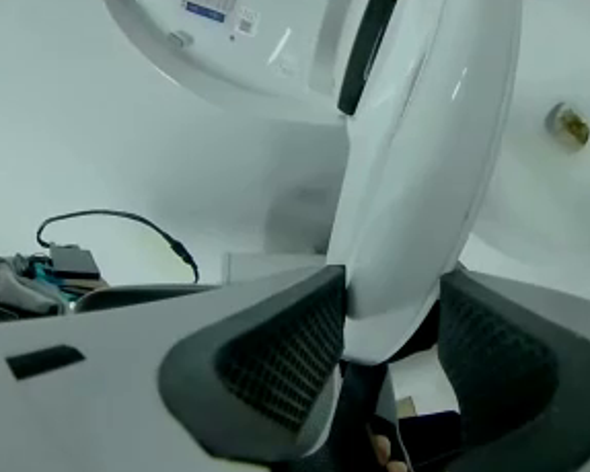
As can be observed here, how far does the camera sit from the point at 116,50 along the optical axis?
0.591 metres

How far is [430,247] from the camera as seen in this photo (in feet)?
0.330

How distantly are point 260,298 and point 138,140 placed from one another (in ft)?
2.770

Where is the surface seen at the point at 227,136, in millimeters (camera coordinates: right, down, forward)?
(-184, -246, 802)

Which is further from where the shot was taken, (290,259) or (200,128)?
(290,259)

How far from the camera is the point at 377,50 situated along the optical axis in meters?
0.392

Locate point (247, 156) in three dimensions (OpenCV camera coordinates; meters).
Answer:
(-0.135, -0.210, 0.864)

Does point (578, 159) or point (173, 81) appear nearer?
point (578, 159)

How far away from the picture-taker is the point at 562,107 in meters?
0.362

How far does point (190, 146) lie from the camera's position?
821mm

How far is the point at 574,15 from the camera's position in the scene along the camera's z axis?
0.133m

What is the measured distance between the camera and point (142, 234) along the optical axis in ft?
3.619

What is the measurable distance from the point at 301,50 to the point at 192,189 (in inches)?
22.86

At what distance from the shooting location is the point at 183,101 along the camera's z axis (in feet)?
2.320

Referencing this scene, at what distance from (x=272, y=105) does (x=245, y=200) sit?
0.463 m

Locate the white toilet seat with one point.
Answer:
(434, 103)

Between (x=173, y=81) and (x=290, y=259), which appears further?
(x=290, y=259)

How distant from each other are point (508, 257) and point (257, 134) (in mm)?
688
